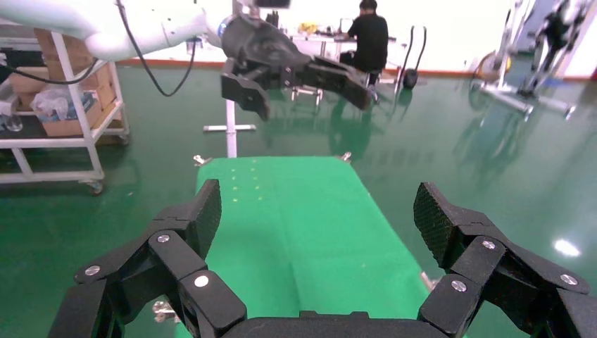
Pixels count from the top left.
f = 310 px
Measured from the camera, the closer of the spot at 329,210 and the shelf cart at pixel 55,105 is the spot at 329,210.
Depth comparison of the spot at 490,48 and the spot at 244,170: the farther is the spot at 490,48.
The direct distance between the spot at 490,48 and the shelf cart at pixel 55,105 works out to 6.2 meters.
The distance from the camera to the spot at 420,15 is 4.9 meters.
